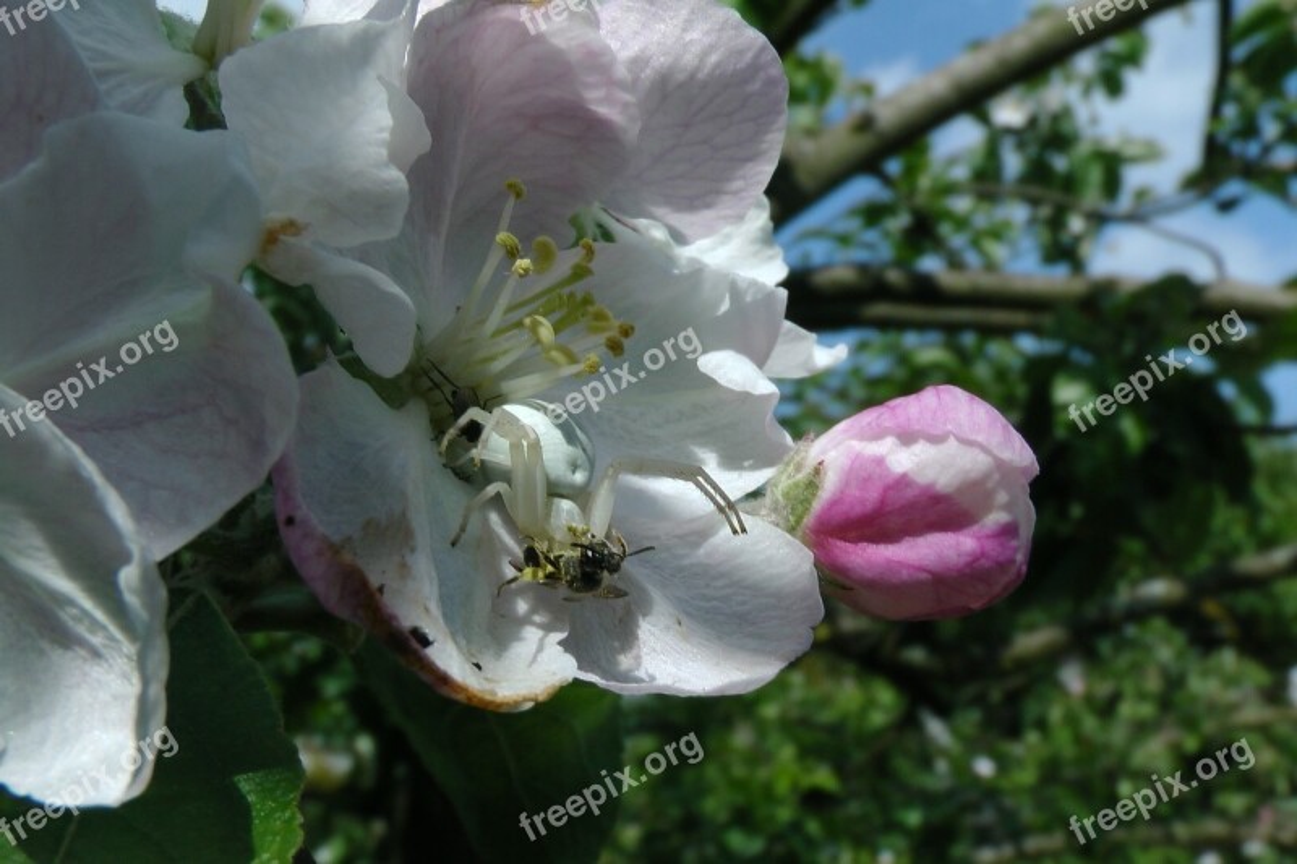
Do you think the white crab spider or the green leaf at (x=509, y=761) is closer to the camera?
The closer one is the white crab spider.
Do you know how wide the pink flower bud is (cm)?
1 centimetre, roughly.
What distance is the pink flower bud from the camera at (cm)?
Estimated at 11 centimetres.
How far apart are the pink-tinged petal at (x=407, y=550) and the green leaf at (x=509, y=761) in real space, point to point (cm)?
About 3 centimetres.
